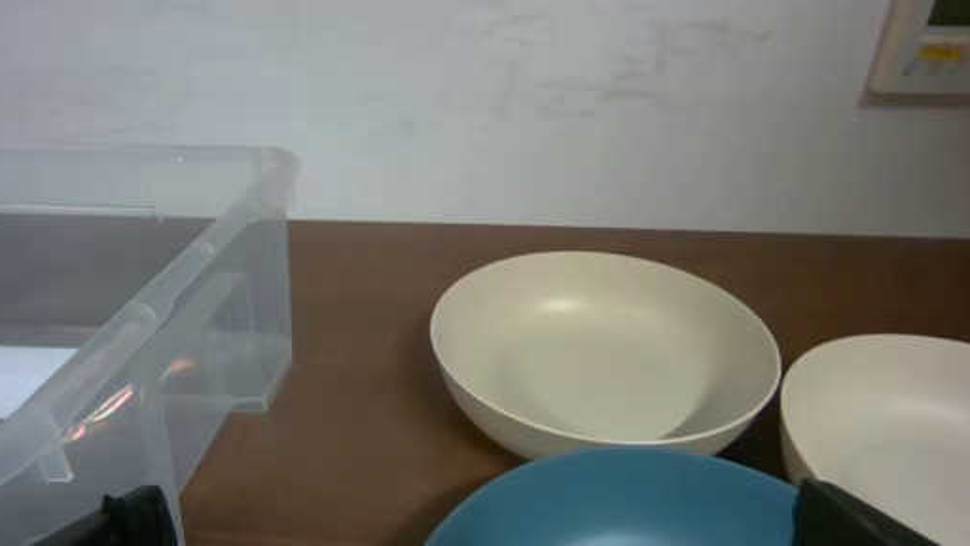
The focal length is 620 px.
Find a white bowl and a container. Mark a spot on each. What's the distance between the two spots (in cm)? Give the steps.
White bowl: at (601, 351), depth: about 42.1 cm
Container: at (160, 277), depth: about 24.4 cm
Gap across the image: about 21.9 cm
Depth gap = 42.1 - 24.4 = 17.7 cm
Distance = sqrt(gap across the image^2 + depth gap^2) = sqrt(21.9^2 + 17.7^2) = 28.2 cm
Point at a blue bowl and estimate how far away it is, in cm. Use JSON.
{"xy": [622, 541], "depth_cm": 27.7}
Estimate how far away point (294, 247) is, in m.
0.56
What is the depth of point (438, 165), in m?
0.60
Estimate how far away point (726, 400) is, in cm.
35.0
